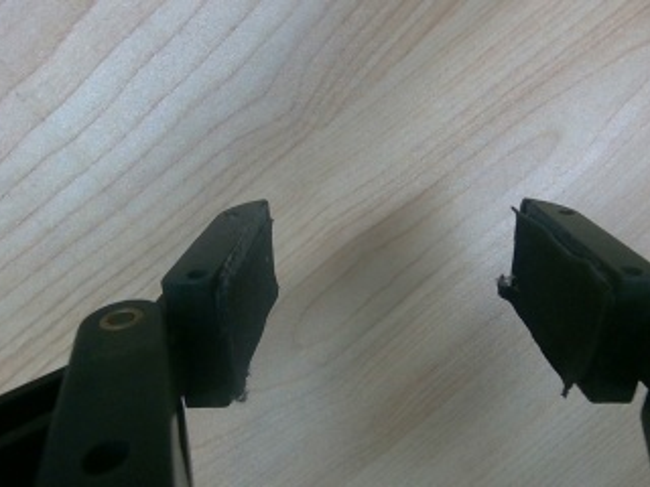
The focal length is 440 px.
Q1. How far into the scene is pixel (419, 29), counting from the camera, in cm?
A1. 12.9 cm

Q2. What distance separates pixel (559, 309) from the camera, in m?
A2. 0.084 m

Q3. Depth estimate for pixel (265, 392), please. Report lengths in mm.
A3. 145 mm

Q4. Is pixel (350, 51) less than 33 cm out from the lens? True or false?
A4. true

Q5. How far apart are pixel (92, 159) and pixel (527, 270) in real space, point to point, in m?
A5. 0.128 m

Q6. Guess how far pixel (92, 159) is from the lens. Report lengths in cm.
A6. 13.9 cm

